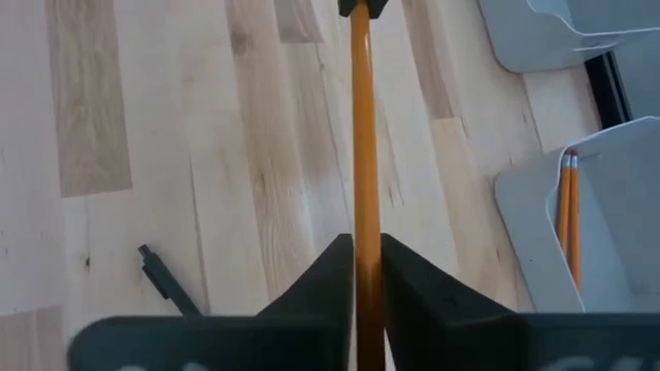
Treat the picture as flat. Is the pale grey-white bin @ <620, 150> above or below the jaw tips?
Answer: above
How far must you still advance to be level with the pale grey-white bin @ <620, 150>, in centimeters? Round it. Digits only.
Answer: 23
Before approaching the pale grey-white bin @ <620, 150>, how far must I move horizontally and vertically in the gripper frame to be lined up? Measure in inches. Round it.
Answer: 11 right; 1 down
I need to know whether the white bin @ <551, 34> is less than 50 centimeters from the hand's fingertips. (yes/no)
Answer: yes
